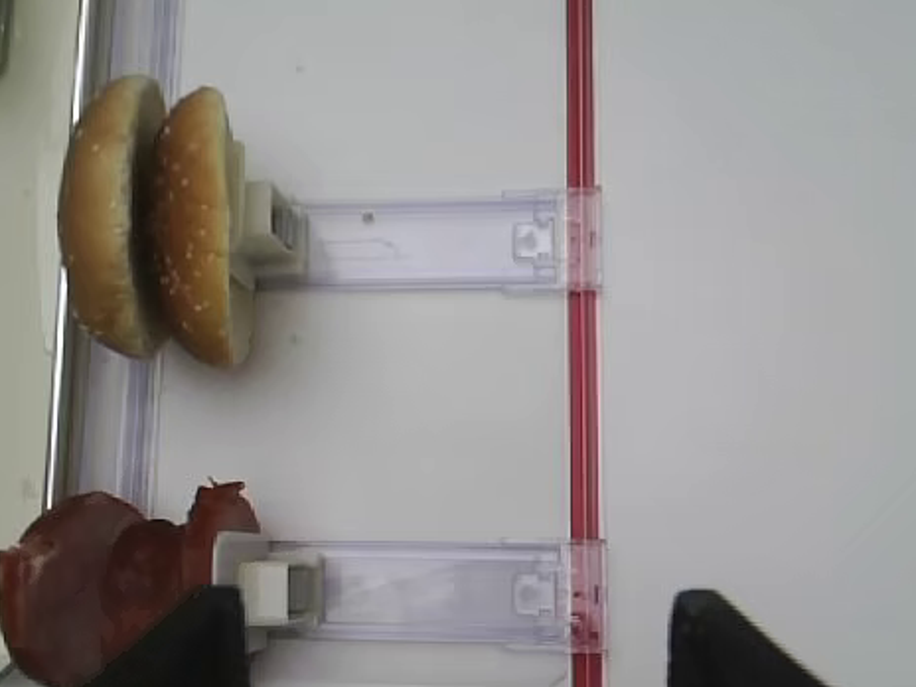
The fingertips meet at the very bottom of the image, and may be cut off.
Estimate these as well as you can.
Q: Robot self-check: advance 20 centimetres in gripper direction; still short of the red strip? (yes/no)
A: Yes.
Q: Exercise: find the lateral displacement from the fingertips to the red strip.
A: Close to 4.7 centimetres right.
